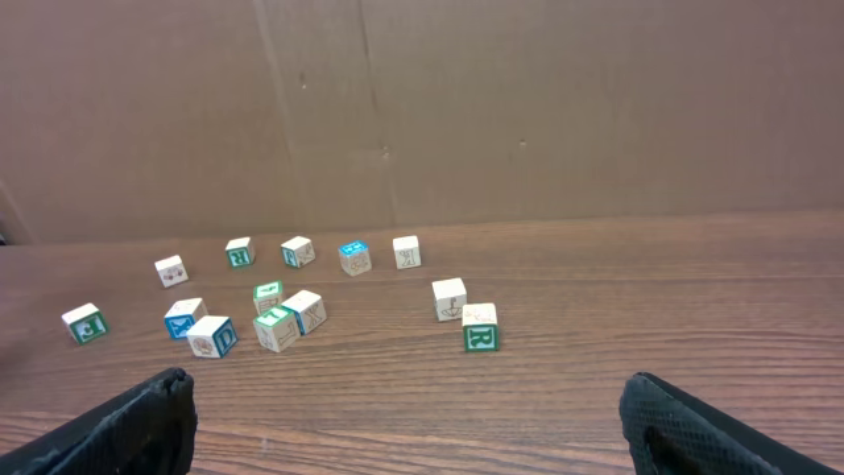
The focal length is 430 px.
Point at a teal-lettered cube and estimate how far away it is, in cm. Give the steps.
Position in the image: (86, 325)
Edge pixels: (78, 309), (93, 339)
Apparent size = sqrt((93 - 78)^2 + (339 - 309)^2) = 34 px
True size: about 3.9 cm
Depth = focal length * true size / apparent size = 430 * 3.9 / 34 = 49.3 cm
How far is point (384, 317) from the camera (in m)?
0.449
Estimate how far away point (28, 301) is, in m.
0.598
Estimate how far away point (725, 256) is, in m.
0.469
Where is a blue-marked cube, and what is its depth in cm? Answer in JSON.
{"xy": [186, 312], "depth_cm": 45.3}
